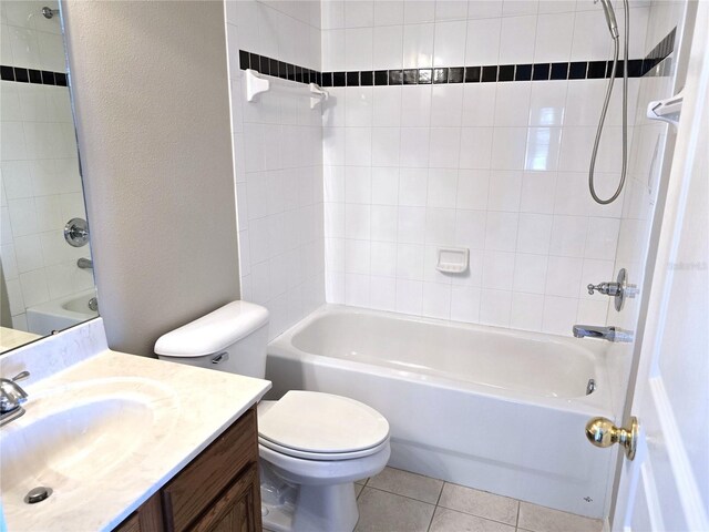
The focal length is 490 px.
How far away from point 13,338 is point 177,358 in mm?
470

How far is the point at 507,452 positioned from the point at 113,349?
1532 mm

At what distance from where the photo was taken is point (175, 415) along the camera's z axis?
1.11 meters

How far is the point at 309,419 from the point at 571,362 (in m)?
1.39

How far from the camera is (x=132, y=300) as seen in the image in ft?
5.05

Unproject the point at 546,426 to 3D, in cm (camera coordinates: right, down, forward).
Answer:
(75, 62, 192)

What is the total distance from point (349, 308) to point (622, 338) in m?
1.57

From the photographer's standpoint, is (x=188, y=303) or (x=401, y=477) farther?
(x=401, y=477)

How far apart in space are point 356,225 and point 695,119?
218 cm

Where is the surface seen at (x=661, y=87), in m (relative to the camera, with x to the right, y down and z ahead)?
(0.91, -0.53, 1.46)

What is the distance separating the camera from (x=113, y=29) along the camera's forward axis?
4.53ft

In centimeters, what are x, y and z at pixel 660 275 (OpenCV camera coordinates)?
(49, 2, 79)

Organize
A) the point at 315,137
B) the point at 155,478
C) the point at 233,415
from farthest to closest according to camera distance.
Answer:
the point at 315,137 → the point at 233,415 → the point at 155,478

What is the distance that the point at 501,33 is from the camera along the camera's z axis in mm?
2320

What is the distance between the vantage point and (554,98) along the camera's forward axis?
7.53ft

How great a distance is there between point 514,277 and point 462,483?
3.41 ft

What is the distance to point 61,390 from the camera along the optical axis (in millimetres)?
1205

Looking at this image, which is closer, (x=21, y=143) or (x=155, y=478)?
(x=155, y=478)

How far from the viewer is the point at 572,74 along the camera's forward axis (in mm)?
2246

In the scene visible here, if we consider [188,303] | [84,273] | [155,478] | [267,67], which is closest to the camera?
[155,478]

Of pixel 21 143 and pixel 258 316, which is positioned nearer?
pixel 21 143

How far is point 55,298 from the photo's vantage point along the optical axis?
1307mm

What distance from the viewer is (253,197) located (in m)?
2.13
